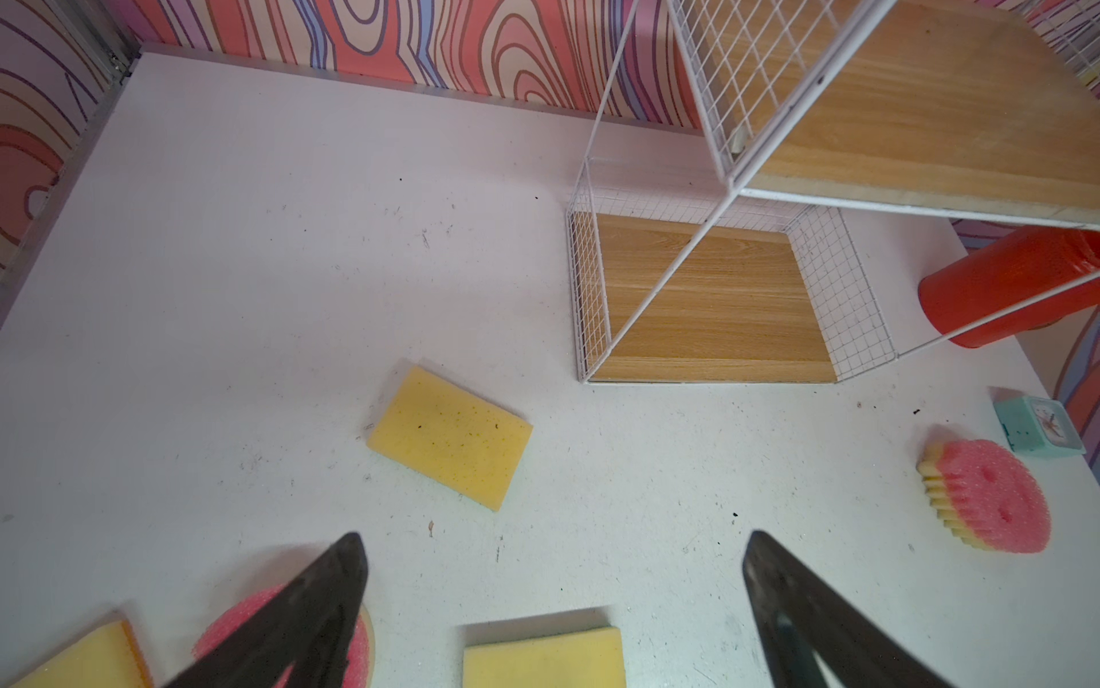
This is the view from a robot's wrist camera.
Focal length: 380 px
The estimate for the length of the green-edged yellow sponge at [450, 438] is 5 inches.
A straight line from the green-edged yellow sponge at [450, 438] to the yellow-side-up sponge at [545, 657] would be 6 inches long.
